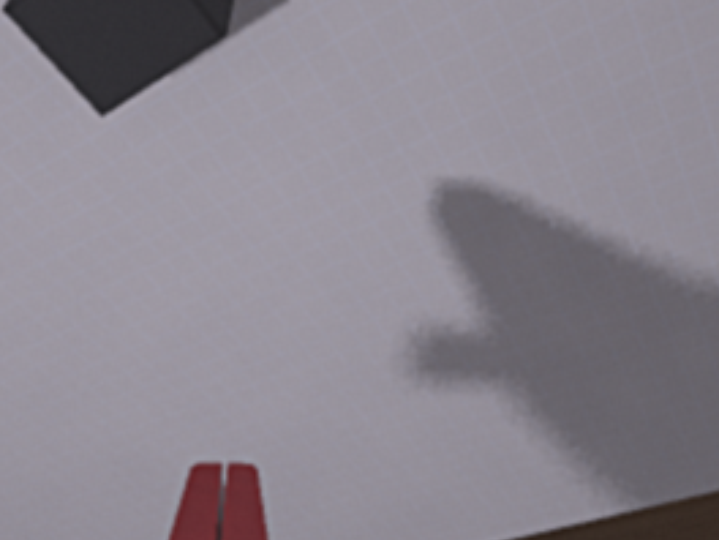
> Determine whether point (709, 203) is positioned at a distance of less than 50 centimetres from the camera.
yes
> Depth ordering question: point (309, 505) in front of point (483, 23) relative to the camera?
no
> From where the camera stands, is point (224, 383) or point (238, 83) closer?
point (238, 83)
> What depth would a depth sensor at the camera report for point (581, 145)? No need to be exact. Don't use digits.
twenty-five centimetres
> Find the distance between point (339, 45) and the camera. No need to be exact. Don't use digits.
twenty-three centimetres
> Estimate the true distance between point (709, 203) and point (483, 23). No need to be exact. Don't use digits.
nine centimetres
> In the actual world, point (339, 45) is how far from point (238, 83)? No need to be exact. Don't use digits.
three centimetres
